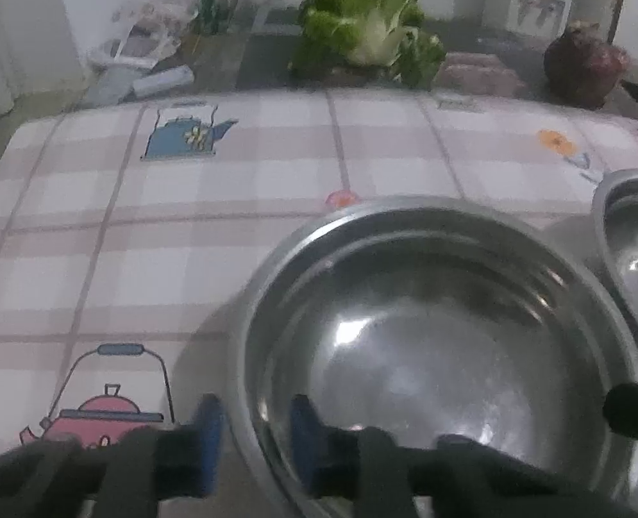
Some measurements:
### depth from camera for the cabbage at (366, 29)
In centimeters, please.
roughly 46.8 centimeters

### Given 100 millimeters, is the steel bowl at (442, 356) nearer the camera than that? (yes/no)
no

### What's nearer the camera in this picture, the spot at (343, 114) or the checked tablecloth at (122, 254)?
the checked tablecloth at (122, 254)

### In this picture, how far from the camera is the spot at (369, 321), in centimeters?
roughly 19.0 centimeters

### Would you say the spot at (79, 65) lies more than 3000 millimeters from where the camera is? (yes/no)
no

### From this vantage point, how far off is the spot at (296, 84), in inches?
roughly 19.0 inches

